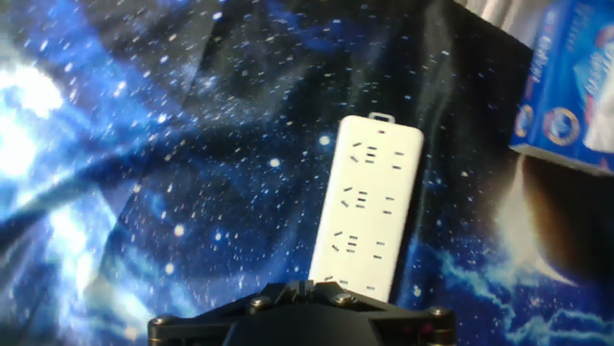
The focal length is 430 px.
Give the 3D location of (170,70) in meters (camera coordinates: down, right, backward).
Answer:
(-0.094, -0.133, -0.414)

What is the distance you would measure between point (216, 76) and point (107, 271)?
0.21m

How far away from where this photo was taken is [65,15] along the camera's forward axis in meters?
0.41

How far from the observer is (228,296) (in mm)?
415

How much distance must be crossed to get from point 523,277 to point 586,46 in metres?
0.22

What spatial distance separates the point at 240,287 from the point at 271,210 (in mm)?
79

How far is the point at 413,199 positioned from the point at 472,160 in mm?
68

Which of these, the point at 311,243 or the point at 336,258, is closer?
the point at 336,258

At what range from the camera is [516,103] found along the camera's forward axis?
0.41 metres

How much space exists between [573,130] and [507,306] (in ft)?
0.58

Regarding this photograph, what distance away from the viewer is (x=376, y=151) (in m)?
0.39

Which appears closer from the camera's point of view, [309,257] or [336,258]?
[336,258]

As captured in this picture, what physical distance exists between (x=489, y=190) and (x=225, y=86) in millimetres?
272

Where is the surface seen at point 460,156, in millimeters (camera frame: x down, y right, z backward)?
(-12, 143, -415)

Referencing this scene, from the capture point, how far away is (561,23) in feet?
1.25

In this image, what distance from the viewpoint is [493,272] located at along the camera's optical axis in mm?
421

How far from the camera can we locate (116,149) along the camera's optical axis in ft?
1.36

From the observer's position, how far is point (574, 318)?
42.1 centimetres

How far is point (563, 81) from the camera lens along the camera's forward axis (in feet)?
1.23

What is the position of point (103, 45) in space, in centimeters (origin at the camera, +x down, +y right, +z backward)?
(-11.7, -19.6, -41.4)
